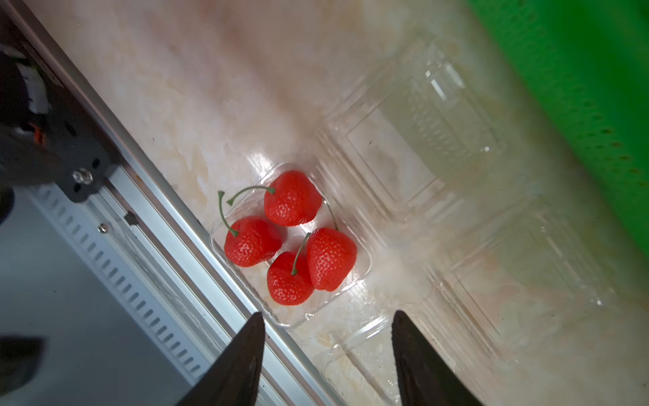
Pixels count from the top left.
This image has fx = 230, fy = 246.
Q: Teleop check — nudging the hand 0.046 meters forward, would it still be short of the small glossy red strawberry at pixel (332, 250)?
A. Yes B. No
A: A. Yes
